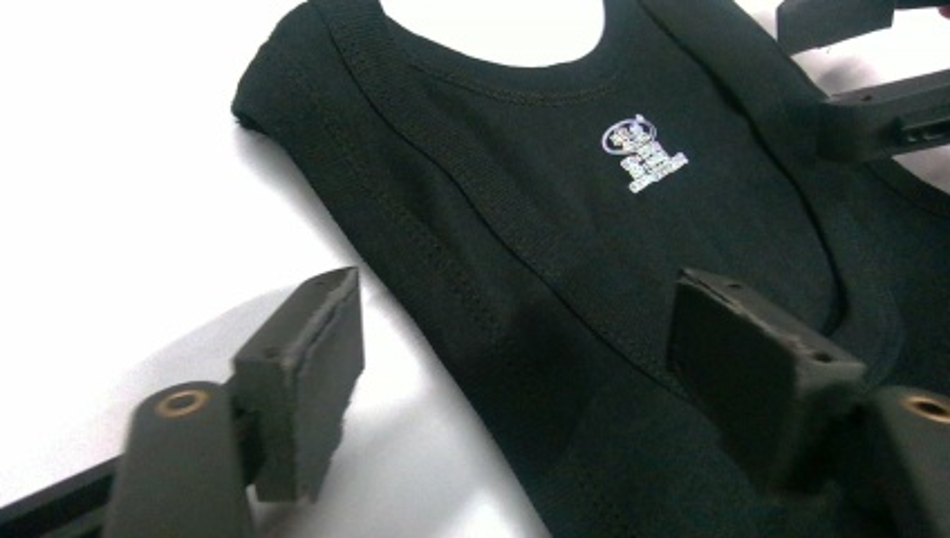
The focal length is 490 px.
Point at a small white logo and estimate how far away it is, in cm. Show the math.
Position in the image: (641, 153)
Endpoints: (624, 122), (661, 178)
Size in the image = √((661 - 624)² + (178 - 122)²) = 67 px
Real size ≈ 2.2 cm
Depth = focal length · real size / size in the image = 490 · 2.2 / 67 = 16.1 cm
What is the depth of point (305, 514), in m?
0.092
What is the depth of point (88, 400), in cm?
8.9
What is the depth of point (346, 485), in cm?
9.6
